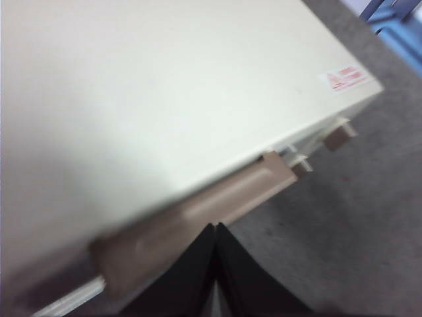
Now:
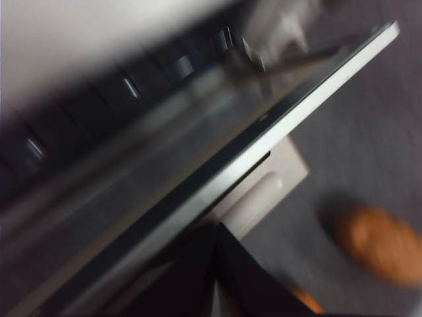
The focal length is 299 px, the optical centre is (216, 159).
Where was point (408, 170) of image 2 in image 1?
[380, 294]
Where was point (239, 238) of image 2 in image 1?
on the gripper
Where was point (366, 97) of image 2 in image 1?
[345, 228]
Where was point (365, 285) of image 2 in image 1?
out of view
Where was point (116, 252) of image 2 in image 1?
on the gripper
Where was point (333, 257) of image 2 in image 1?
out of view
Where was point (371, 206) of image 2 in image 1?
out of view
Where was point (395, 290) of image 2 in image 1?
out of view
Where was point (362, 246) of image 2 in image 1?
out of view
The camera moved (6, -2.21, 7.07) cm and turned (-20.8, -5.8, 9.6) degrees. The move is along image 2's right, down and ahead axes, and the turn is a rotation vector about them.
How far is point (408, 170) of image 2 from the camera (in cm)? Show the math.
Match in image 1: (380, 294)
Lens distortion: small
Corrected for the turn = (380, 294) rotated by (20.8, 5.8, -9.6) degrees = (419, 152)
Parallax in y = 152 - 170 = -18 px
Pixels from centre = 152 - 159 = -7 px
Depth = (focal length × move down - pixels from centre × move ahead) / parallax = (299 × (-2.21) - (-7) × 7.07) / (-18) = (-660.79 - (-49.49)) / (-18) = -611.3 / (-18) = 34.0 cm
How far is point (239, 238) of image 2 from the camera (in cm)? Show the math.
Match in image 1: it moves with the camera, so can't triangulate
Depth ≈ 13.1 cm
